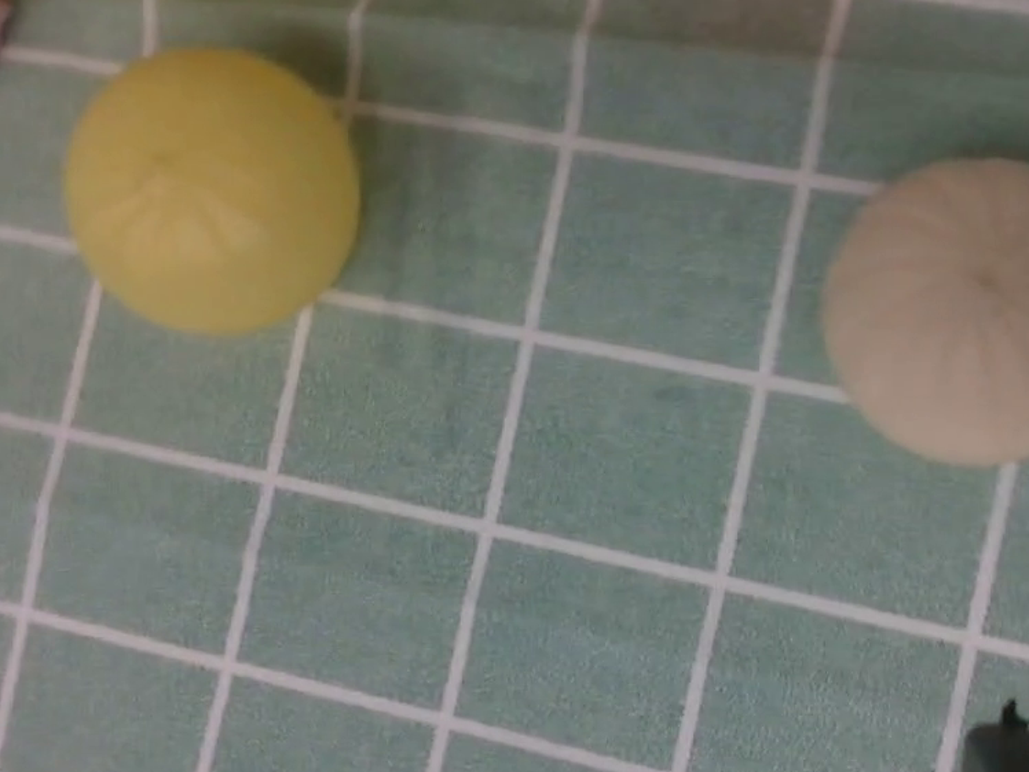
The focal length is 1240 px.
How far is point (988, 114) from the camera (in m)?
0.232
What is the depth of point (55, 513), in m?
0.265
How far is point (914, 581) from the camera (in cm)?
23.0
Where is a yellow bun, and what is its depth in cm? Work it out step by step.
Position in the image: (208, 156)
Opposite edges: (65, 191), (358, 191)
Apparent size = 358 - 65 = 293 px
Physical size ~ 5.2 cm
Depth = focal length * physical size / apparent size = 1240 * 5.2 / 293 = 22.0 cm
